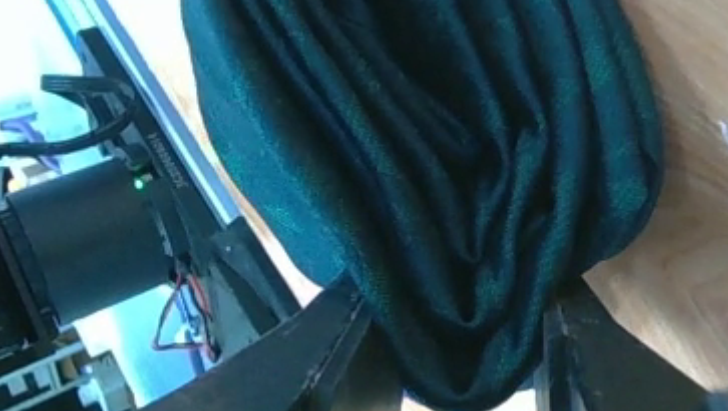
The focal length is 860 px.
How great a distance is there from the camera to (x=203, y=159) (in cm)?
37.5

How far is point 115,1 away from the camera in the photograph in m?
0.399

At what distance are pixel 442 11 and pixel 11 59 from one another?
64.5 cm

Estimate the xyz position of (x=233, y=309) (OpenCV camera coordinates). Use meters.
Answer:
(-0.052, 0.043, 0.374)

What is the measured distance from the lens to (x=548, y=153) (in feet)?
0.390

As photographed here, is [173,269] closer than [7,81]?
Yes

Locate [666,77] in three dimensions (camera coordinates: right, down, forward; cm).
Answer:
(4.4, -1.9, 12.1)

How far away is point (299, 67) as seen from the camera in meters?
0.120

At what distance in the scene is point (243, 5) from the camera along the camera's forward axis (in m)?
0.120

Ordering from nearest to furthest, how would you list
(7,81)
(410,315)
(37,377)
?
(410,315) < (37,377) < (7,81)

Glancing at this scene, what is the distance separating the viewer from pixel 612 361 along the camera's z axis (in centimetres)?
9.0

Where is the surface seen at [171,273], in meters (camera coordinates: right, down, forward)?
(-0.084, 0.030, 0.408)

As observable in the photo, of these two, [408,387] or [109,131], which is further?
[109,131]

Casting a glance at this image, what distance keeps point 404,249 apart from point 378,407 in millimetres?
21

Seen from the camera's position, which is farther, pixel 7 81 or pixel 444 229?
pixel 7 81

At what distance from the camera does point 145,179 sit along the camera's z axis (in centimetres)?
39.6

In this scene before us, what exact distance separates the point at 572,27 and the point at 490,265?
0.036 m

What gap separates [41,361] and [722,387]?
1.009 feet

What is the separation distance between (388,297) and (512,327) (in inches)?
0.69

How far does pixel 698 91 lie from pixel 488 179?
0.107 feet

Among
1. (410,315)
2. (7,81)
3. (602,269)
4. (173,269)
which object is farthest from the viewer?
(7,81)

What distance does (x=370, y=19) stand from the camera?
0.124 metres

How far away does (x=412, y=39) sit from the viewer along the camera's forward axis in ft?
0.423
